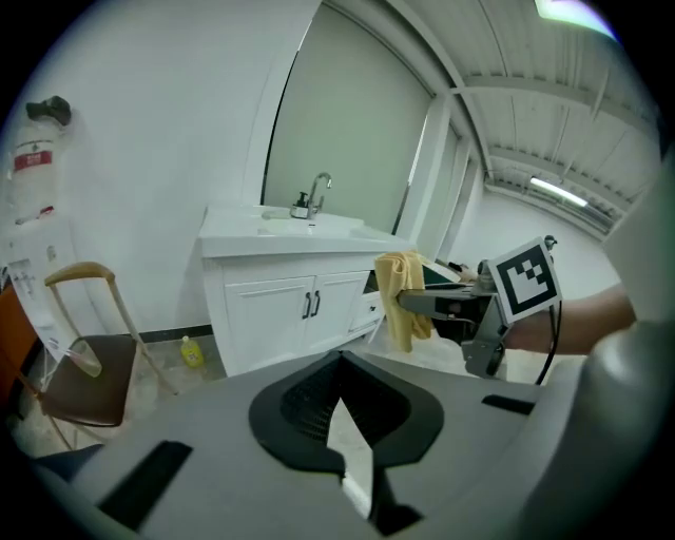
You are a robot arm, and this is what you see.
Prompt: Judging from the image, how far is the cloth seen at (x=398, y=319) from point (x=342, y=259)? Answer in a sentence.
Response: From the cloth seen at (x=398, y=319) to point (x=342, y=259) it is 39.2 cm.

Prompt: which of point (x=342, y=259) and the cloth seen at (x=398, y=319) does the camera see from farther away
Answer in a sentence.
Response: Measured from the camera, the farther of point (x=342, y=259) and the cloth seen at (x=398, y=319) is point (x=342, y=259).

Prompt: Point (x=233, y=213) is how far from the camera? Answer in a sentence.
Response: Along the camera's viewing axis, point (x=233, y=213) is 61.2 cm out.

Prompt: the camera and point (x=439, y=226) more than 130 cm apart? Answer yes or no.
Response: Yes.

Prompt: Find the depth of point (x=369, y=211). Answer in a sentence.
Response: The distance between the lens and point (x=369, y=211) is 134.2 cm.

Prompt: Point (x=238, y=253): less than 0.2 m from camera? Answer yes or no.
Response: No.

